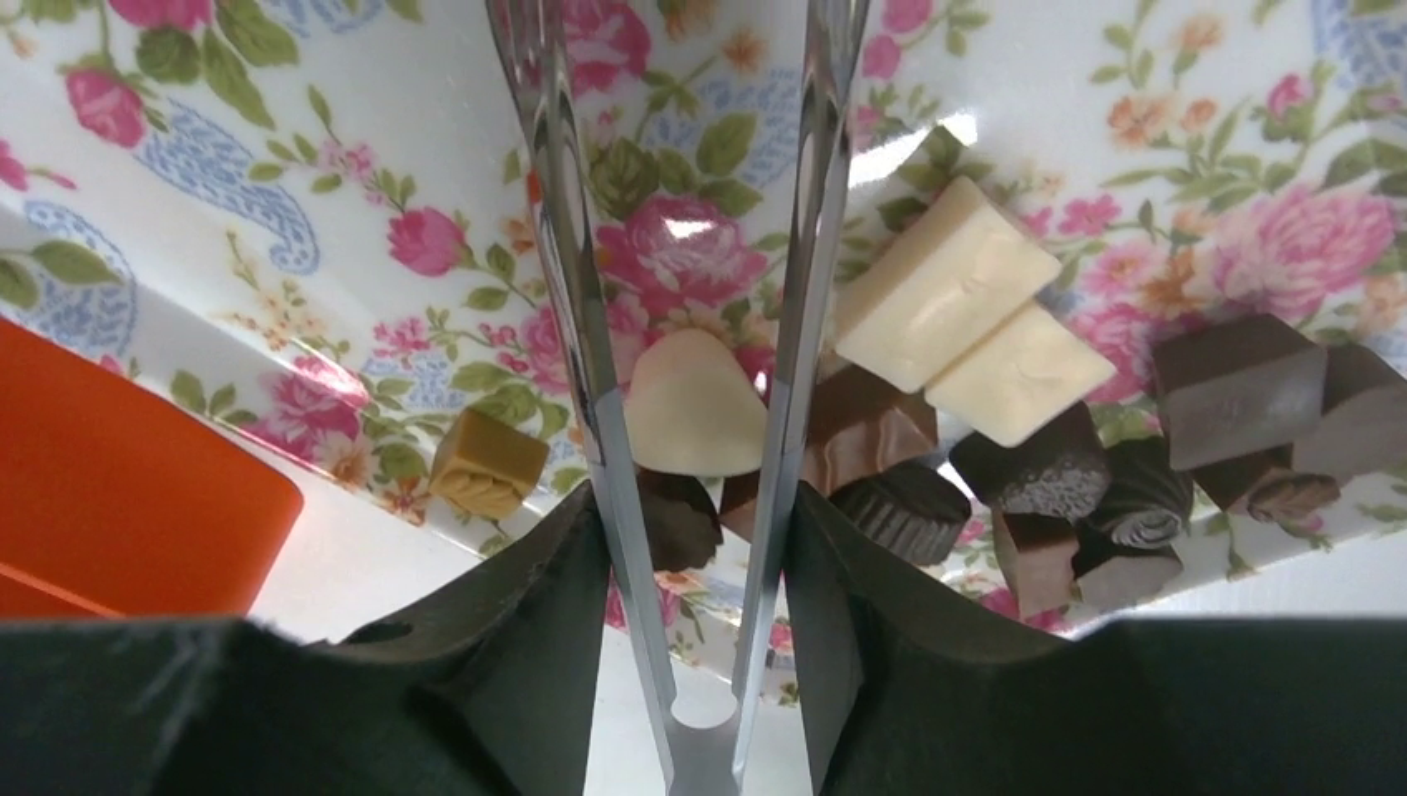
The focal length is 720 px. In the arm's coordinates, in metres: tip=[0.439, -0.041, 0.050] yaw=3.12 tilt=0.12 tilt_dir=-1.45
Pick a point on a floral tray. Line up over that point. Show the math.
Floral tray: at (266, 241)
Where the gripper would land: (699, 471)
Offset right in the image ≈ -0.085 m
Offset up in the image ≈ 0.044 m
Image right, in the arm's axes = (cos(yaw), sin(yaw)) = (cos(3.12), sin(3.12)) = (-1.000, 0.022)
Image up, in the arm's axes = (-sin(yaw), cos(yaw)) = (-0.022, -1.000)
Move = offset right × image right + offset up × image up = -0.085 × (-1.000, 0.022) + 0.044 × (-0.022, -1.000) = (0.084, -0.046) m
Goal = tip + move = (0.439, -0.041) + (0.084, -0.046) = (0.523, -0.087) m
Distance to move = √(0.084² + (-0.046)²) = 0.096 m
Lined up to begin with (within 0.02 m)? 0.096 ≥ 0.02, so no
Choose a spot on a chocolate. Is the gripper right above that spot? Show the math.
Chocolate: at (1238, 372)
Where the gripper would land: (699, 471)
Offset right in the image ≈ 0.103 m
Offset up in the image ≈ 0.026 m
Image right, in the arm's axes = (cos(yaw), sin(yaw)) = (cos(3.12), sin(3.12)) = (-1.000, 0.022)
Image up, in the arm's axes = (-sin(yaw), cos(yaw)) = (-0.022, -1.000)
Move = offset right × image right + offset up × image up = 0.103 × (-1.000, 0.022) + 0.026 × (-0.022, -1.000) = (-0.104, -0.024) m
Goal = tip + move = (0.439, -0.041) + (-0.104, -0.024) = (0.335, -0.065) m
Distance to move = √((-0.104)² + (-0.024)²) = 0.107 m
Lined up (within 0.02 m)? 0.107 ≥ 0.02, so no
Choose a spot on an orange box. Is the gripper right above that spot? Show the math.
Orange box: at (148, 514)
Where the gripper would land: (699, 471)
Offset right in the image ≈ -0.127 m
Offset up in the image ≈ -0.015 m
Image right, in the arm's axes = (cos(yaw), sin(yaw)) = (cos(3.12), sin(3.12)) = (-1.000, 0.022)
Image up, in the arm's axes = (-sin(yaw), cos(yaw)) = (-0.022, -1.000)
Move = offset right × image right + offset up × image up = -0.127 × (-1.000, 0.022) + (-0.015) × (-0.022, -1.000) = (0.127, 0.012) m
Goal = tip + move = (0.439, -0.041) + (0.127, 0.012) = (0.566, -0.029) m
Distance to move = √(0.127² + 0.012²) = 0.128 m
Lined up (within 0.02 m)? 0.128 ≥ 0.02, so no
